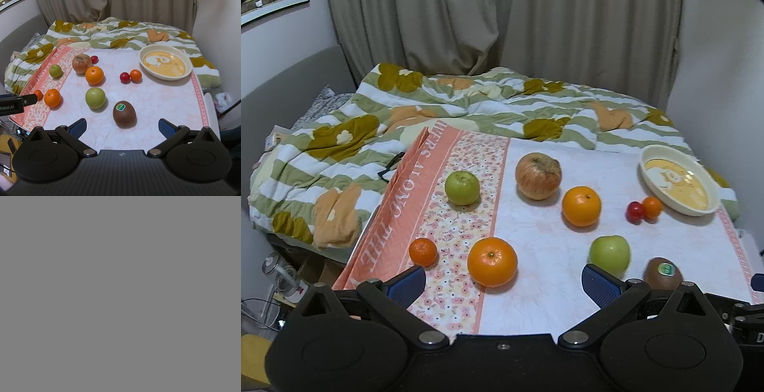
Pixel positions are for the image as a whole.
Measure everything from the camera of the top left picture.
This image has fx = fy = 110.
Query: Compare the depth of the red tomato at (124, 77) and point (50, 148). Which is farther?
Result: the red tomato at (124, 77)
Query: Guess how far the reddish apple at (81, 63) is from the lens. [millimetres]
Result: 345 millimetres
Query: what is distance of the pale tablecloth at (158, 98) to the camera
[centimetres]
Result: 30.8 centimetres
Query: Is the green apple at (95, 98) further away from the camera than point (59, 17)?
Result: nope
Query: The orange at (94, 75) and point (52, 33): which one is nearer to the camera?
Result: the orange at (94, 75)
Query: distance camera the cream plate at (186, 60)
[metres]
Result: 0.364 metres
